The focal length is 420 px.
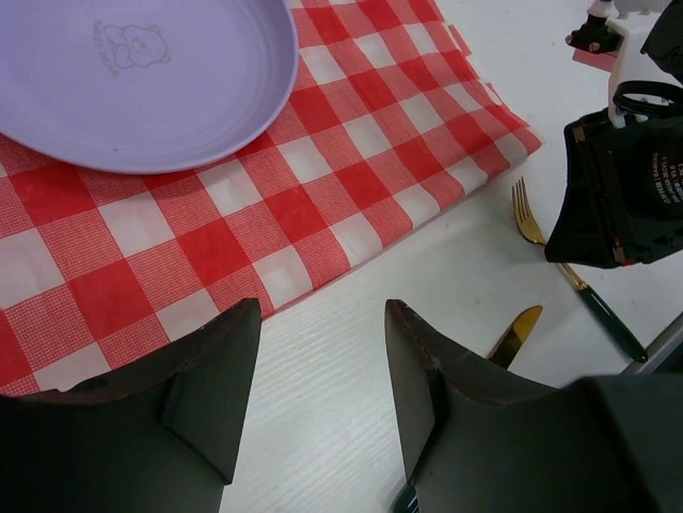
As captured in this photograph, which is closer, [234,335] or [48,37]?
[234,335]

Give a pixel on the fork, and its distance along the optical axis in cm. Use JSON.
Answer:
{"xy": [524, 218], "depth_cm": 35.3}

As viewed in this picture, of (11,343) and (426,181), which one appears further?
(426,181)

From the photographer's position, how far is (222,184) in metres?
0.251

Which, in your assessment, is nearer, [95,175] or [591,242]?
[95,175]

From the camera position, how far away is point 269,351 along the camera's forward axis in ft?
0.788

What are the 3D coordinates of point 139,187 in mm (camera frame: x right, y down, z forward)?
(-114, -42, 232)

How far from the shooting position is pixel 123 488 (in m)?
0.062

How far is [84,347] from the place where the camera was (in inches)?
7.79

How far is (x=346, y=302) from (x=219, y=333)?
164 mm

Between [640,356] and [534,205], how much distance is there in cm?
15.9

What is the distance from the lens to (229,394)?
0.361ft

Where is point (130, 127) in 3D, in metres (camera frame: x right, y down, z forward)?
(-0.123, -0.078, 0.239)

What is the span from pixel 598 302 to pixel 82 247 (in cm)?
38.2

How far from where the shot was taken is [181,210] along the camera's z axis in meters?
0.237

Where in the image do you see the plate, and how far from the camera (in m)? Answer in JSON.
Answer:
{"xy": [139, 76], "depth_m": 0.249}

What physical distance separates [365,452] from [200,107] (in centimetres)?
23.2

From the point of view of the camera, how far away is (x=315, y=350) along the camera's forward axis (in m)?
0.251

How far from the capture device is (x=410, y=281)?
292mm
